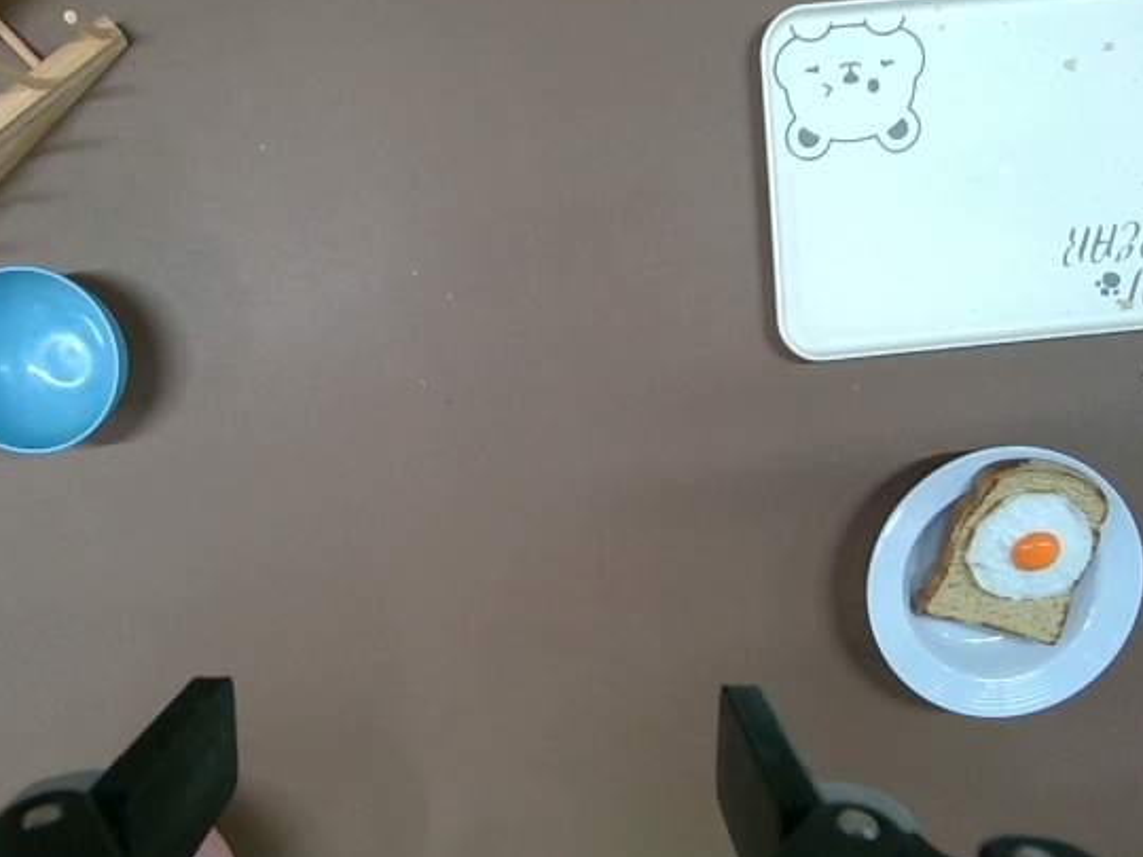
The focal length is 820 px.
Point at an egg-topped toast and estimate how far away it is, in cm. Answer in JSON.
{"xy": [1021, 538], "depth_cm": 61.7}
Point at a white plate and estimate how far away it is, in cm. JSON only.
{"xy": [970, 669], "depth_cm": 65.7}
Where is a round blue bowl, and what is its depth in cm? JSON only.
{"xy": [28, 348], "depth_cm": 62.9}
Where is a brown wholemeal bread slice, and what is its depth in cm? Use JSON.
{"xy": [951, 591], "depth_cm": 64.1}
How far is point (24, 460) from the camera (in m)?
0.65
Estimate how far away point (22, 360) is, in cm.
63.0
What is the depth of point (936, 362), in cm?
65.2
